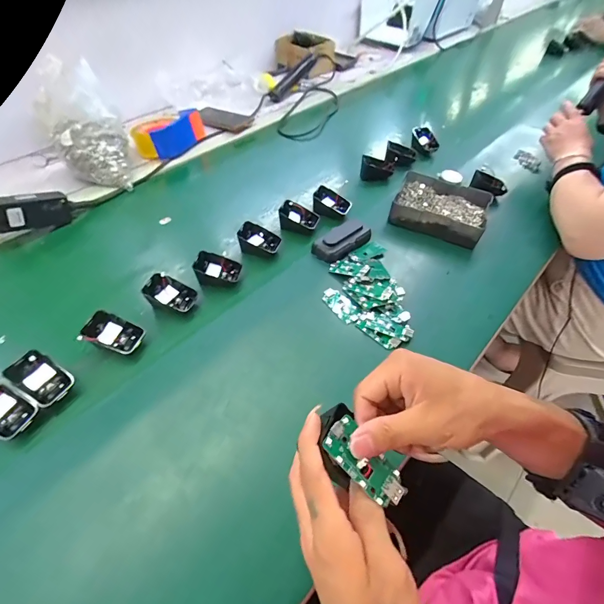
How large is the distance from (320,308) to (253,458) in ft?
0.731

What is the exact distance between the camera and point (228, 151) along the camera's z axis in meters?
0.902

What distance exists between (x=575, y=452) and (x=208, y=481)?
33.4 cm

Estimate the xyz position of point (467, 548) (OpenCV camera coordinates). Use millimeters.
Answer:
(214, 319, 460)

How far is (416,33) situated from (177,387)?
150.8 cm

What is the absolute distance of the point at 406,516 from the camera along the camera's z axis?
0.474m

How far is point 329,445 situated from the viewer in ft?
0.813

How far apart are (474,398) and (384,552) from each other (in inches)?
4.55

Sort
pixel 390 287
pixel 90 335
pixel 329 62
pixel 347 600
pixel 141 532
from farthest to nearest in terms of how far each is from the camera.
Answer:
pixel 329 62
pixel 390 287
pixel 90 335
pixel 141 532
pixel 347 600

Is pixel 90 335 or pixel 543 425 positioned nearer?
pixel 543 425

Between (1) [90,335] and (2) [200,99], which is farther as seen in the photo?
(2) [200,99]

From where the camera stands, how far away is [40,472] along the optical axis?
15.89 inches

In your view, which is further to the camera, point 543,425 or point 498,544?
point 498,544

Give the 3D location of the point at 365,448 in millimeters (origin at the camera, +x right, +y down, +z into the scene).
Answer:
(44, 101, 245)

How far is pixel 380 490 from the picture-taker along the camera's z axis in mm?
244

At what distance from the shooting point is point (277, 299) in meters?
0.545

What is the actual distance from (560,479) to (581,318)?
530 mm

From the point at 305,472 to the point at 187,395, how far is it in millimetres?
235

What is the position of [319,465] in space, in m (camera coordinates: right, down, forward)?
(0.011, 0.108, 0.236)

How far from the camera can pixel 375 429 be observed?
25.2 cm

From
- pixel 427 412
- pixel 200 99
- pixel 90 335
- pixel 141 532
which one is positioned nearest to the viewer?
pixel 427 412

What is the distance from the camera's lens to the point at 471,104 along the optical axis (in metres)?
1.281

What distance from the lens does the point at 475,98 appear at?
3.986 ft
